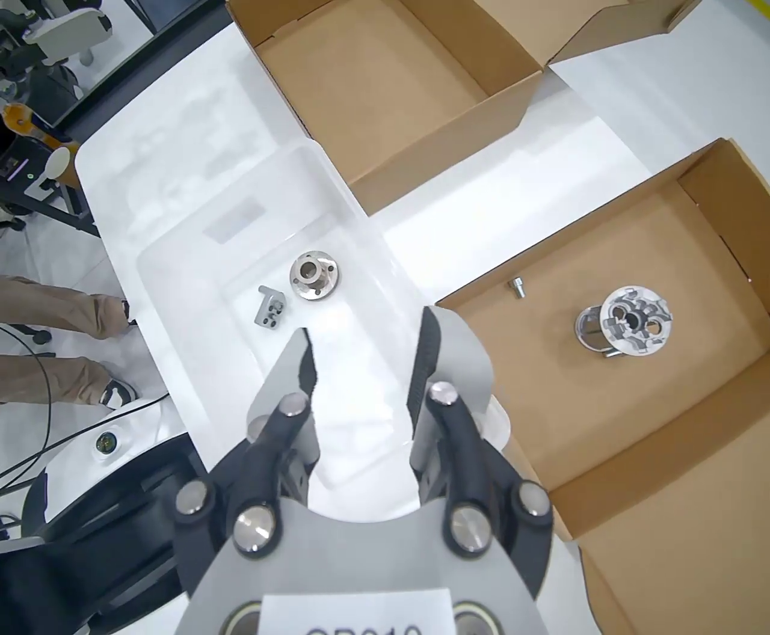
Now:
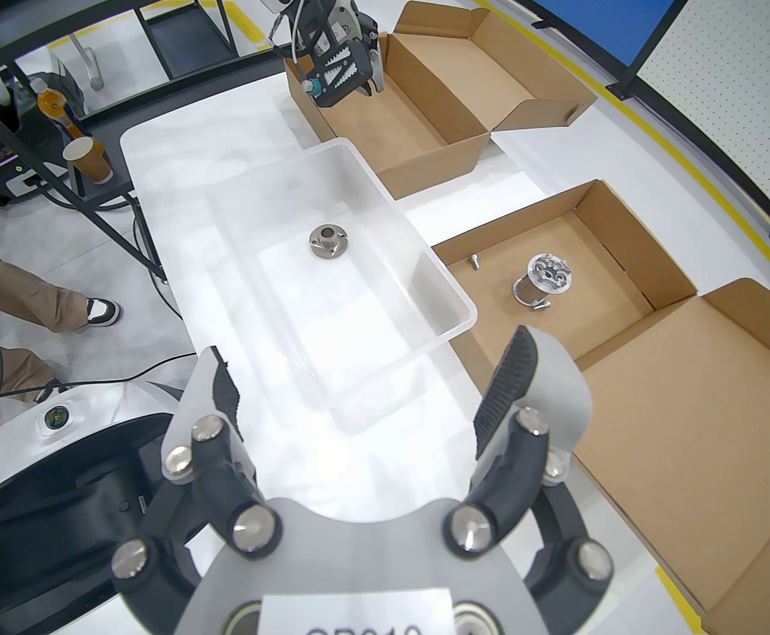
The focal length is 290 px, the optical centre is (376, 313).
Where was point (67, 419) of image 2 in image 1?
[116, 443]
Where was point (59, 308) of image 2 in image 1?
[99, 318]
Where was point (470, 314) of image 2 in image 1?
[503, 418]
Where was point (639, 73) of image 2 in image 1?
out of view
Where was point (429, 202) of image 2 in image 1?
[450, 195]
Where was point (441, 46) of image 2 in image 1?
out of view
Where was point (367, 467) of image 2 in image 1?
hidden
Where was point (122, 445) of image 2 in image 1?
[174, 452]
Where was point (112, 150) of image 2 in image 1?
hidden
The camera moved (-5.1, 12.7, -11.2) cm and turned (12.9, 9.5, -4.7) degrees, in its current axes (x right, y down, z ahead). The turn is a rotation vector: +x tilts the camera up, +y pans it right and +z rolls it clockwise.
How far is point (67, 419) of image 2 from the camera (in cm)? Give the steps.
Same point in image 1: (116, 443)
Lens distortion: too large to triangulate
Estimated depth: about 51.8 cm
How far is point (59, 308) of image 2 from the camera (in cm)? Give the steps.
Same point in image 1: (99, 318)
Lens distortion: too large to triangulate
Estimated depth: about 78.9 cm
